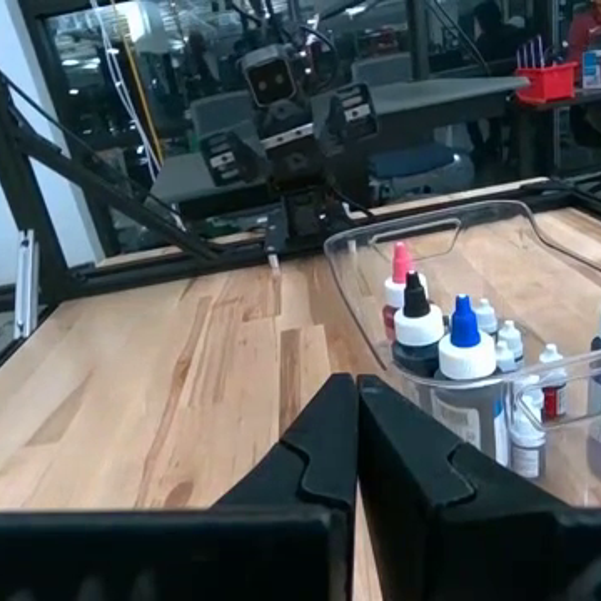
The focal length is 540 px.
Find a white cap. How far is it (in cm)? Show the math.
Location: (468, 361)
Endpoints: (439, 357), (494, 357)
Size in the image = 494 - 439 = 55 px
True size ≈ 2.6 cm
Depth = focal length × true size / size in the image = 540 × 2.6 / 55 = 25.5 cm
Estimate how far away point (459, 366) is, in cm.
26.7
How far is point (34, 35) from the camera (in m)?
3.159
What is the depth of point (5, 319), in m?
0.757
